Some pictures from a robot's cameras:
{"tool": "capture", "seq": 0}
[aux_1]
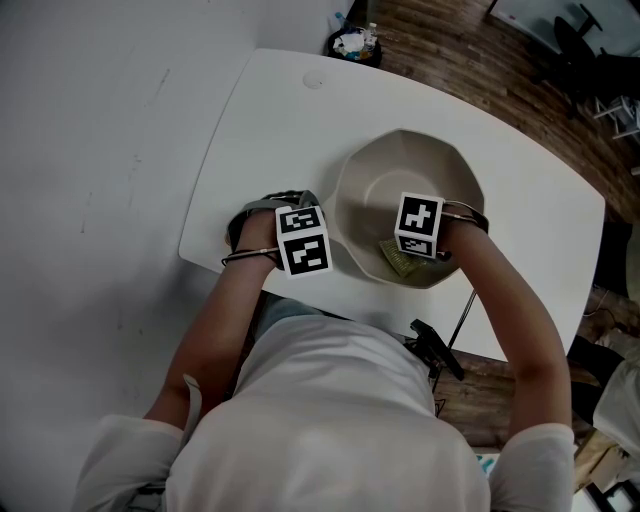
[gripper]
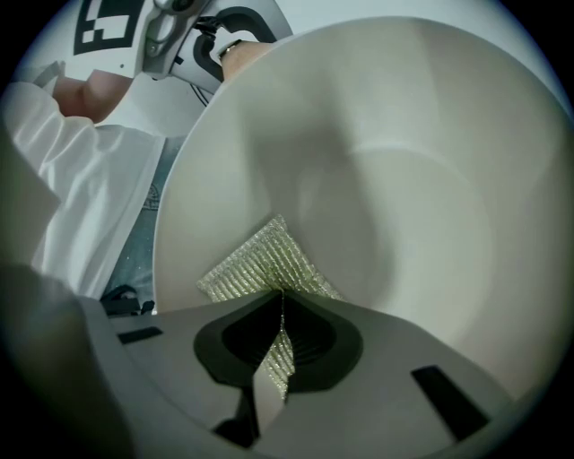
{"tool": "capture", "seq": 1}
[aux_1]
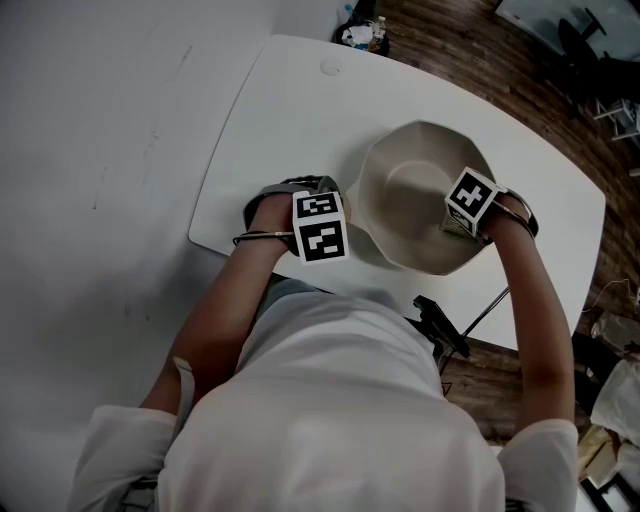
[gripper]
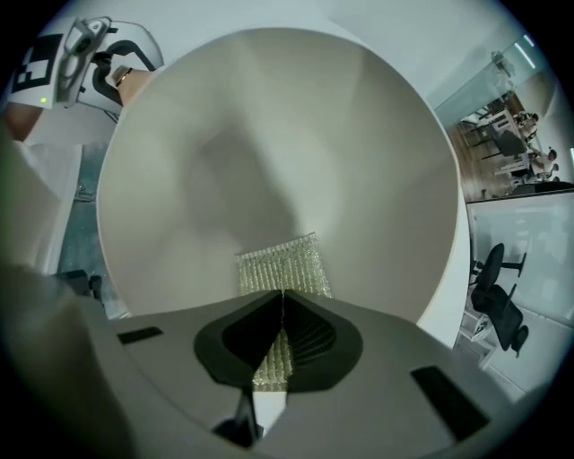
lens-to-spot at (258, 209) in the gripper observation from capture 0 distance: 14 cm
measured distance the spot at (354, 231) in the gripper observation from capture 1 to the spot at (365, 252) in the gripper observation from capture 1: 3 cm
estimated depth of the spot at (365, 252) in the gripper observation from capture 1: 15 cm
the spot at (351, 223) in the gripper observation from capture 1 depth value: 15 cm
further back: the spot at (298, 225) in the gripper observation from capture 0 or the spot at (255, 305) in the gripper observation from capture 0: the spot at (298, 225) in the gripper observation from capture 0
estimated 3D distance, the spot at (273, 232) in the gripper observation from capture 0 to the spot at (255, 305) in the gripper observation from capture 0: 7 cm
